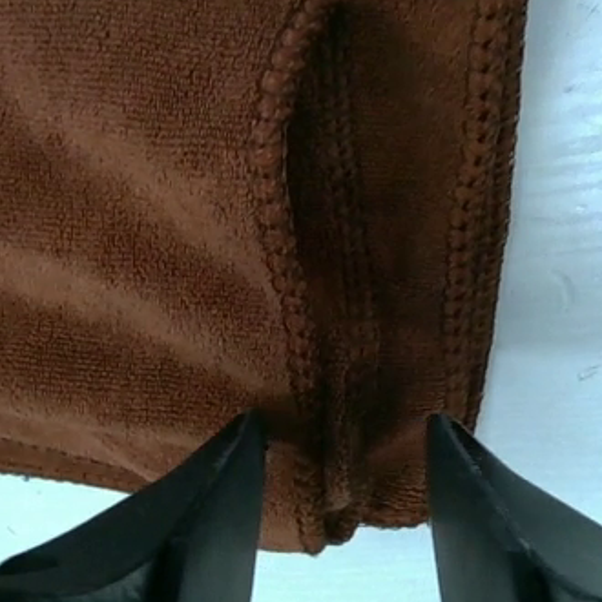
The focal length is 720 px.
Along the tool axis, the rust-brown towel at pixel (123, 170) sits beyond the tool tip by 2.8 centimeters.
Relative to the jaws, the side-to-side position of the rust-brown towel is 4.1 centimeters left.
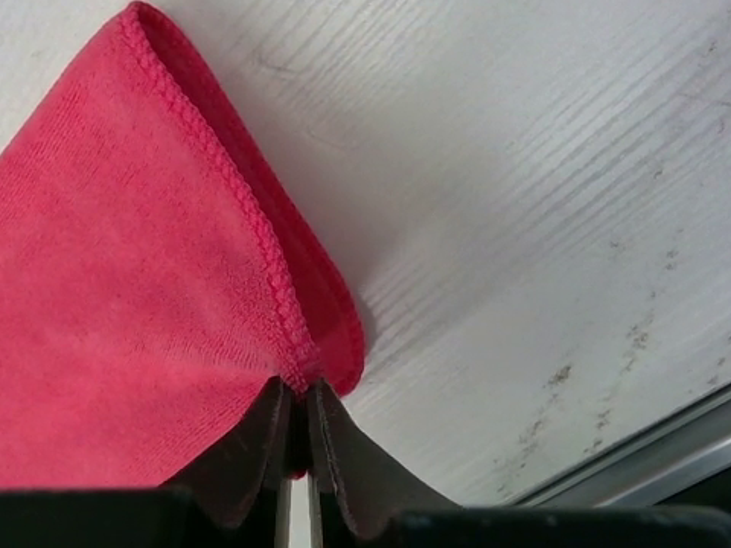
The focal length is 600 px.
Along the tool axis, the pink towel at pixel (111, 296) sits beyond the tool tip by 6.0 centimeters.
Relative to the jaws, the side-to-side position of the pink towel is 6.7 centimeters left.
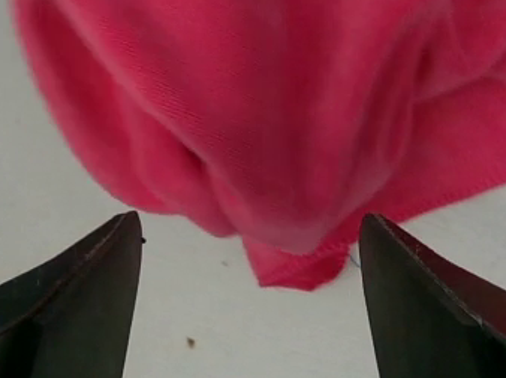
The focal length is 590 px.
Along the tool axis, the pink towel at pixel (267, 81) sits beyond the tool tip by 6.7 centimeters.
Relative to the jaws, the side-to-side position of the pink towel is 0.6 centimeters right.
